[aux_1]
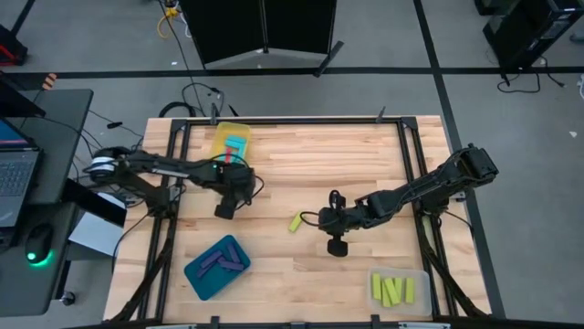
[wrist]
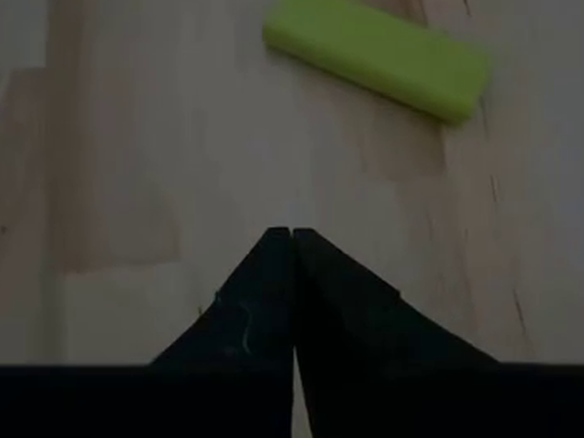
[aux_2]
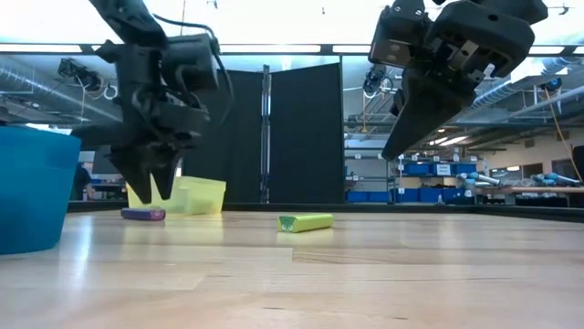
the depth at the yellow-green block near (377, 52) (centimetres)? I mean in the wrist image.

approx. 18.0 centimeters

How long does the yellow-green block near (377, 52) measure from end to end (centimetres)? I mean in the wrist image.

approx. 7.5 centimeters

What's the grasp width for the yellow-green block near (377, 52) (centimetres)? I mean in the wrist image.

approx. 2.6 centimeters

